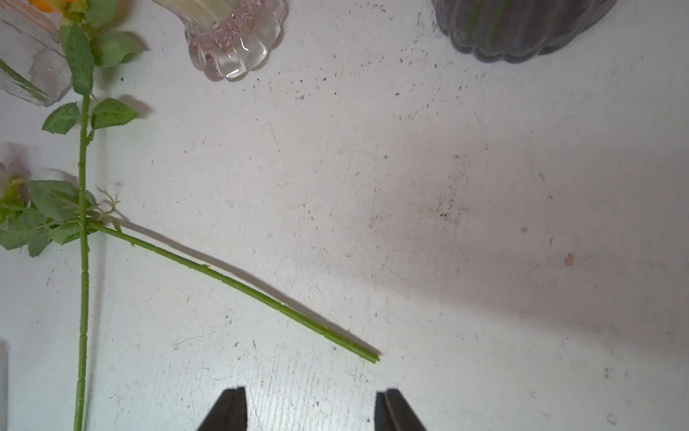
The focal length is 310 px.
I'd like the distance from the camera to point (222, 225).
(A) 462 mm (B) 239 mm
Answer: B
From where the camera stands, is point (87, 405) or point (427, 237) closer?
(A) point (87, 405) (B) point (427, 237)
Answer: B
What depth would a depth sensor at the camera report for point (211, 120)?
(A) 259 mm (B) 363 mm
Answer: A
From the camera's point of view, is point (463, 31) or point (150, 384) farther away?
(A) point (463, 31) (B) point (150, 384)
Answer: B
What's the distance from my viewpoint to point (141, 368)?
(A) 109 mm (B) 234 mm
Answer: B
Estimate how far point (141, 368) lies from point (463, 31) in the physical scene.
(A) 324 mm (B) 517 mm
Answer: A
